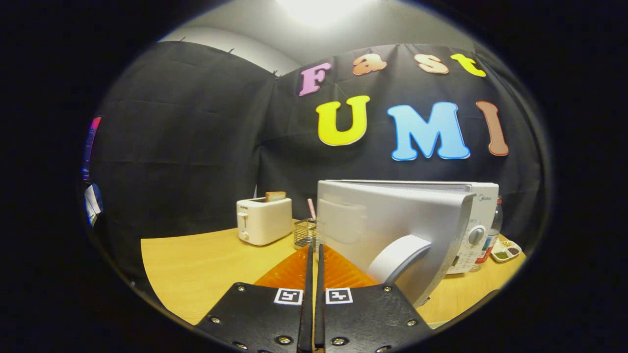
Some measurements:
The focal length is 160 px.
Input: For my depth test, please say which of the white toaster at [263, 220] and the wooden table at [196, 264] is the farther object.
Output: The white toaster is further away.
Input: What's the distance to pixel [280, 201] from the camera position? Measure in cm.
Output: Roughly 55.3 cm from the viewpoint.
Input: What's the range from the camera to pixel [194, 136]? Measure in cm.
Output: I'd estimate 64.9 cm.
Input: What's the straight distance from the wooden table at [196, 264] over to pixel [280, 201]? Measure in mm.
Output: It's about 379 mm.
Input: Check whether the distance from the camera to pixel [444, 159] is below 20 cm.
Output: no
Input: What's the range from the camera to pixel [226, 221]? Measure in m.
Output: It's about 0.830 m away.
